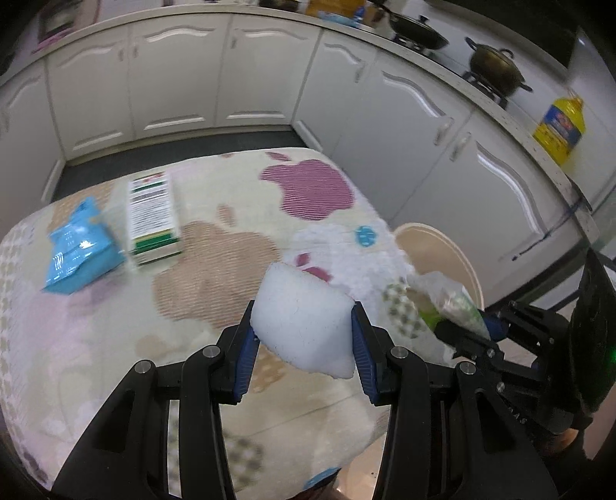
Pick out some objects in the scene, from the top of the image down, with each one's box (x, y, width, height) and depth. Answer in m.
1. white kitchen cabinet: [216, 15, 104, 111], 0.880 m
2. white kitchen cabinet: [293, 32, 84, 124], 0.799 m
3. white kitchen cabinet: [332, 52, 142, 169], 0.655 m
4. white green box: [127, 172, 55, 92], 0.184 m
5. beige trash bin: [394, 223, 91, 87], 0.494 m

